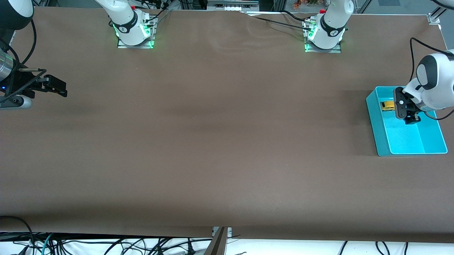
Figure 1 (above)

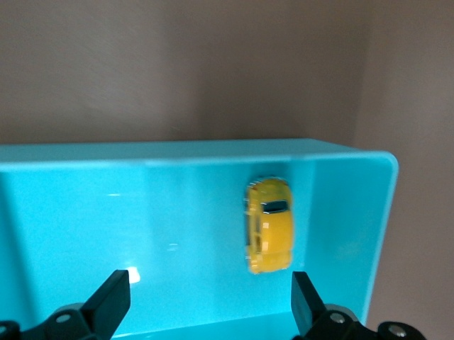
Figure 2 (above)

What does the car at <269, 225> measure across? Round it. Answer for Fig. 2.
0.05 meters.
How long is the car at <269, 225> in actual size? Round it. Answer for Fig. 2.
0.10 meters.
